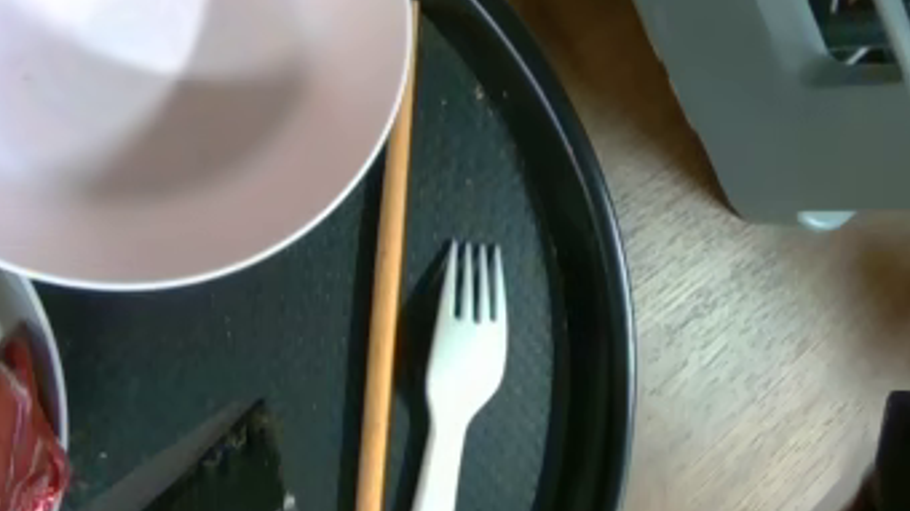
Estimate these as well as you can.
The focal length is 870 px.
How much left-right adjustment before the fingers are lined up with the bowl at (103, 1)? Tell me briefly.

12.4 cm to the left, approximately.

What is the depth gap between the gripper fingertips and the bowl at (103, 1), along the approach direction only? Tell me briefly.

The bowl at (103, 1): 14.6 cm.

